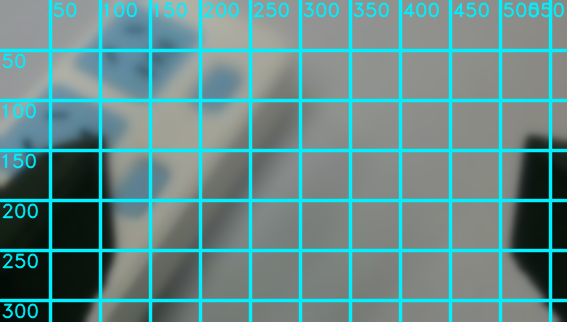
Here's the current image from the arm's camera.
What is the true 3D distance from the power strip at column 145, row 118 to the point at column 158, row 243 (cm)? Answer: 4.3 cm
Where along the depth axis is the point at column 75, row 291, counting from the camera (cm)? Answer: 8.4 cm
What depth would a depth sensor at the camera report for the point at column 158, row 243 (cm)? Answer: 16.7 cm
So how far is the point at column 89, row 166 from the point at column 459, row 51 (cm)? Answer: 18.5 cm
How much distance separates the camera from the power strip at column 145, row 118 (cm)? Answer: 18.6 cm
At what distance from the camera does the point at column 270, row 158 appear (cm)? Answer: 21.3 cm
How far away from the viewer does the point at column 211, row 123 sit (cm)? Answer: 18.5 cm
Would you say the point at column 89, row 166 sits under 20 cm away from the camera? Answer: yes
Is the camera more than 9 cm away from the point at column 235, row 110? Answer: yes
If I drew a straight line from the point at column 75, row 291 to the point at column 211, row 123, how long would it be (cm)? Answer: 10.6 cm
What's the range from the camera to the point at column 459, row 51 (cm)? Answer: 23.6 cm
